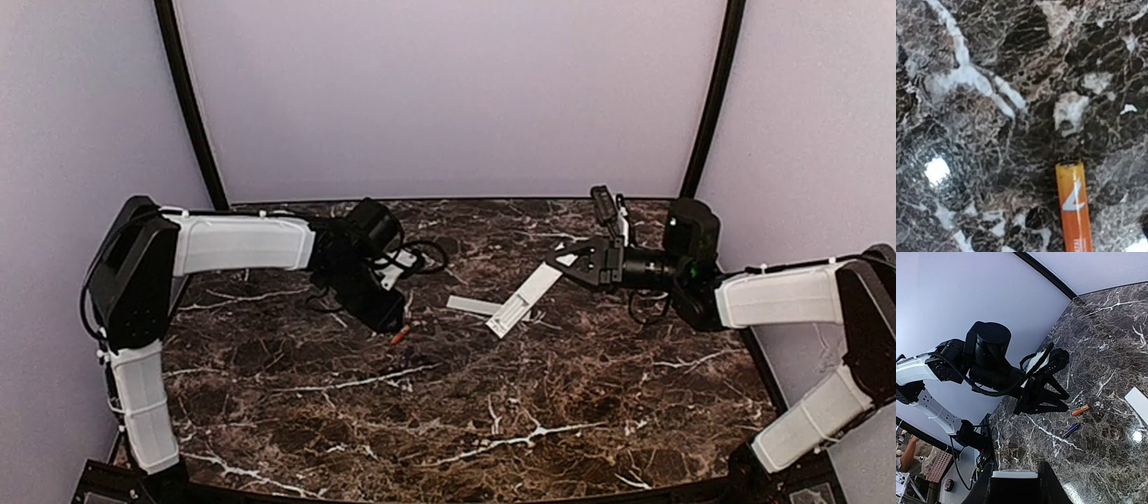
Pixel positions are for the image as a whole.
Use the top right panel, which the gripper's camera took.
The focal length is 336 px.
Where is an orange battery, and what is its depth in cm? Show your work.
Position in the image: (1075, 213)
Opposite edges: (1061, 217), (1088, 214)
Size in pixels = √((1088 - 1061)² + (217 - 214)²) = 27 px
True size ≈ 1.0 cm
Distance from the camera = focal length · true size / size in pixels = 336 · 1.0 / 27 = 12.4 cm
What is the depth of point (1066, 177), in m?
0.118
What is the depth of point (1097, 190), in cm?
12.8
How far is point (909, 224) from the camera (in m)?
0.125
